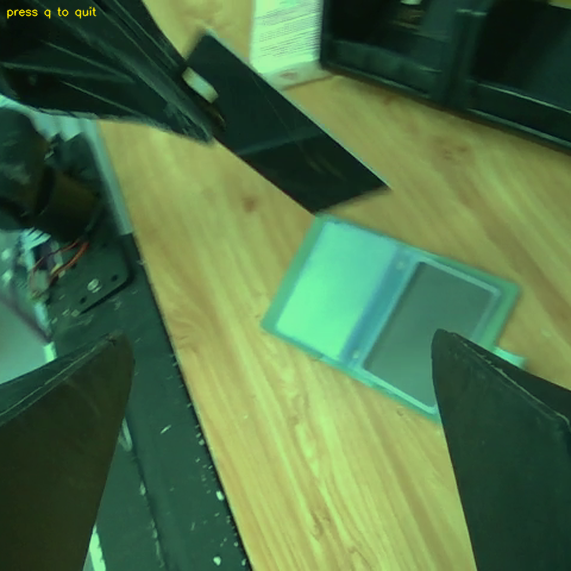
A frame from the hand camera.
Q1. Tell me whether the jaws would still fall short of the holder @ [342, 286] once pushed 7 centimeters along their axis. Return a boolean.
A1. True

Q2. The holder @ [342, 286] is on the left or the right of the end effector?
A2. right

